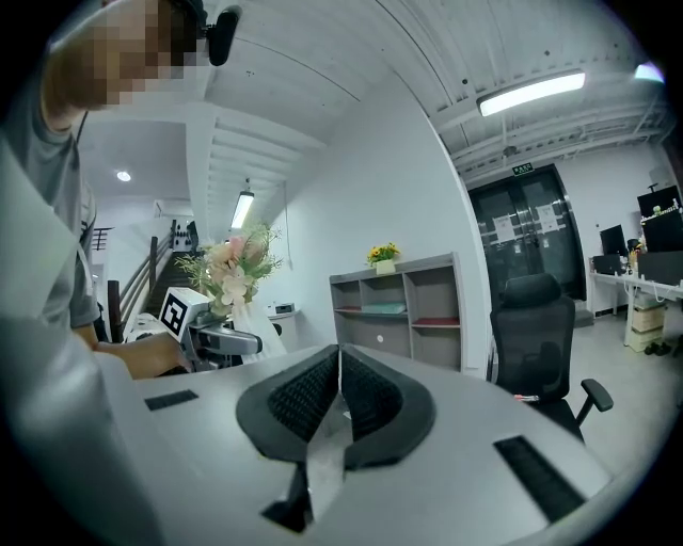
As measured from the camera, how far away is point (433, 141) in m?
0.643

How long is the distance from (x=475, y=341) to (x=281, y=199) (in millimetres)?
2370

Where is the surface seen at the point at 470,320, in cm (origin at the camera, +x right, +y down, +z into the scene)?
(55.7, 22.2, 58.3)

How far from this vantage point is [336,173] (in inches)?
47.11

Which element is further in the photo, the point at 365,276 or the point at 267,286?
the point at 267,286

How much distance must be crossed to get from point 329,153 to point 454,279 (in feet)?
4.563

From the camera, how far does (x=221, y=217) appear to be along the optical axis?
2386 mm

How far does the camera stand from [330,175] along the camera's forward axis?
125.7cm

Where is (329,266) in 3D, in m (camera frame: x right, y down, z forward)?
(-0.105, -0.030, 1.299)

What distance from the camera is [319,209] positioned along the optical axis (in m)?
1.386

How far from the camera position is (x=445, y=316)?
0.665 metres

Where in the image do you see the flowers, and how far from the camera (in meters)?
(235, 266), 0.192 meters

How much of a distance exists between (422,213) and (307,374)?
850 millimetres

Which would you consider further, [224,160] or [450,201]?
[224,160]

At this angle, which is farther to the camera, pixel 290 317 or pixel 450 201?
pixel 290 317

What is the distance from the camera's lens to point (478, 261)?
563 mm

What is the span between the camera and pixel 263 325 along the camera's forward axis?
0.212 meters

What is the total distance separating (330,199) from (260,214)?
1990 millimetres
